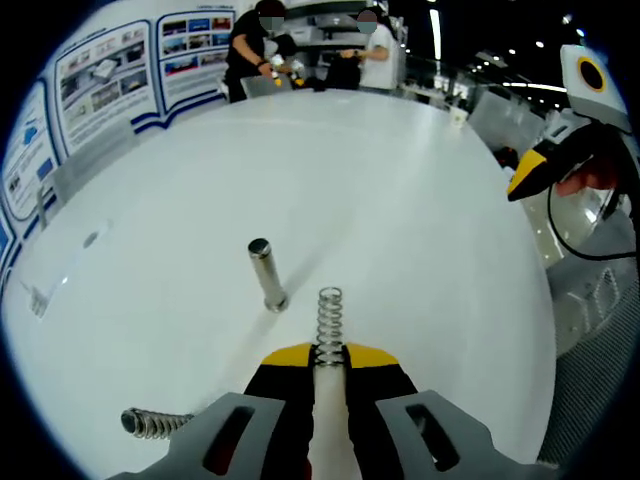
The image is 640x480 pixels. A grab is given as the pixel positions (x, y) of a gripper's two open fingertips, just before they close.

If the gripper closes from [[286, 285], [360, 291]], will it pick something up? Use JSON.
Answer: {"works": false, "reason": "finger_hits_object"}

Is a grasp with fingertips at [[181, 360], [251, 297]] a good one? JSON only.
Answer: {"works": false, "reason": "misses"}

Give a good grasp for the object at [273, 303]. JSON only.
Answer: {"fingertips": [[231, 311], [303, 255]]}

